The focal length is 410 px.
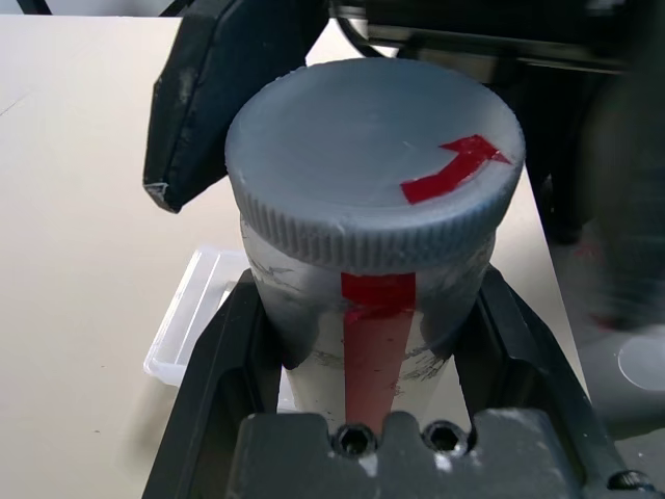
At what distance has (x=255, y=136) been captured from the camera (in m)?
0.075

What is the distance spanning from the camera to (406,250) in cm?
6.4

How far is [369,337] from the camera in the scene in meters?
0.081

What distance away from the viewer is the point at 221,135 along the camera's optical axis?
0.287 feet

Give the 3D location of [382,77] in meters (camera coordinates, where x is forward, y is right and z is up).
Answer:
(0.086, 0.010, 0.037)

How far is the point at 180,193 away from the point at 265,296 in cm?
2.7

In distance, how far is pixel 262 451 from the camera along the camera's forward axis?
61mm

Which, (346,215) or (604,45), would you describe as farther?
(604,45)

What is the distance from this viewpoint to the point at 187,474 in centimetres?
6.5

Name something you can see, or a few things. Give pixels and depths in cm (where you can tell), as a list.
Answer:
- bottle (374,333): 8.0 cm
- grey cap (364,155): 7.1 cm
- clear box (186,322)

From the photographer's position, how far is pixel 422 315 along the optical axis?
0.078m

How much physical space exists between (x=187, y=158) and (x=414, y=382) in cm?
7.2

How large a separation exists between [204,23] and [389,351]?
0.250ft

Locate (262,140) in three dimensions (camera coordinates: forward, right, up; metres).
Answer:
(0.074, -0.013, 0.020)

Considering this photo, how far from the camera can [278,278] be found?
0.077 meters

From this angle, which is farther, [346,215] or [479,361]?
[479,361]

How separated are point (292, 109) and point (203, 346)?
5.2 centimetres

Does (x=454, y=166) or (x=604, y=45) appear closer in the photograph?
(x=454, y=166)
